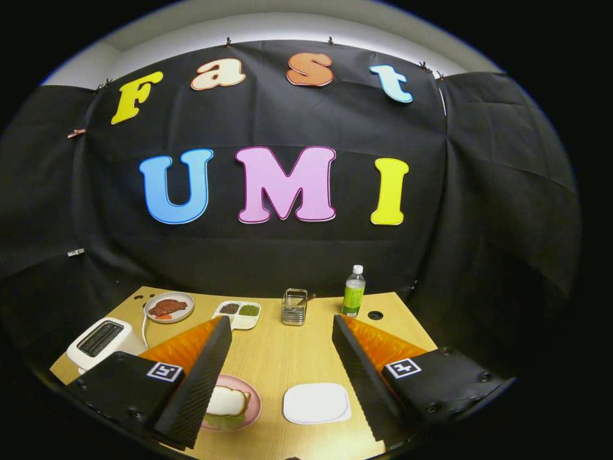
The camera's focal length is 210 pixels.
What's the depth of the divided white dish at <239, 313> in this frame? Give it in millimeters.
621 mm
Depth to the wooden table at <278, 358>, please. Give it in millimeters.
451 mm
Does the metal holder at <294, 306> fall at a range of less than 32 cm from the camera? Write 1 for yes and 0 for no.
0
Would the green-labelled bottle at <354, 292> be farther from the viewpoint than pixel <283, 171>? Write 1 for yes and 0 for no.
0
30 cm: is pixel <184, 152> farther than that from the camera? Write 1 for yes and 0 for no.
1
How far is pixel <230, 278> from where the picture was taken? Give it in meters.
0.774 m
